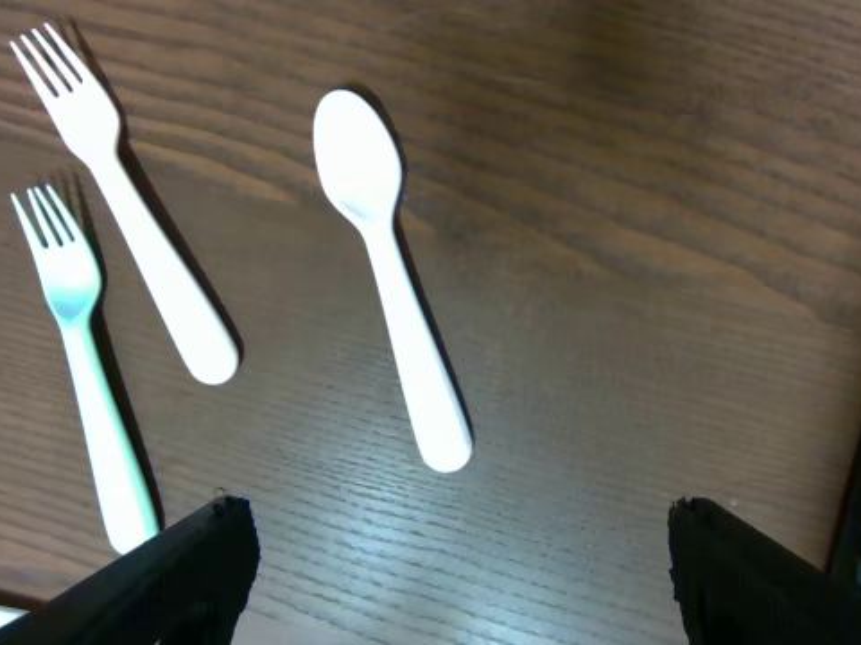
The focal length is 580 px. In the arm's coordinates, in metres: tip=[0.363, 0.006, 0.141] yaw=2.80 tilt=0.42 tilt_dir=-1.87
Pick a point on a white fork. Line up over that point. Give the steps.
White fork: pixel (70, 92)
Going straight down, the gripper lands at: (460, 392)
Error right in the picture: about -0.165 m
Error up in the picture: about 0.126 m
Picture right, in the arm's axes = (cos(yaw), sin(yaw)) = (cos(2.80), sin(2.80)) = (-0.942, 0.335)
Picture up, in the arm's axes = (-sin(yaw), cos(yaw)) = (-0.335, -0.942)
Move = error right * picture right + error up * picture up = -0.165 * (-0.942, 0.335) + 0.126 * (-0.335, -0.942) = (0.113, -0.174) m
New position = tip + move = (0.363, 0.006) + (0.113, -0.174) = (0.476, -0.168) m
Distance to move = sqrt(0.113^2 + (-0.174)^2) = 0.207 m
Lined up already (within 0.02 m)? 0.207 >= 0.02, so no
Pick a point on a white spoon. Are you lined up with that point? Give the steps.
White spoon: pixel (357, 158)
Going straight down, the gripper lands at: (460, 392)
Error right in the picture: about -0.043 m
Error up in the picture: about 0.096 m
Picture right, in the arm's axes = (cos(yaw), sin(yaw)) = (cos(2.80), sin(2.80)) = (-0.942, 0.335)
Picture up, in the arm's axes = (-sin(yaw), cos(yaw)) = (-0.335, -0.942)
Move = error right * picture right + error up * picture up = -0.043 * (-0.942, 0.335) + 0.096 * (-0.335, -0.942) = (0.008, -0.105) m
New position = tip + move = (0.363, 0.006) + (0.008, -0.105) = (0.371, -0.099) m
Distance to move = sqrt(0.008^2 + (-0.105)^2) = 0.105 m
Lined up (within 0.02 m)? 0.105 >= 0.02, so no
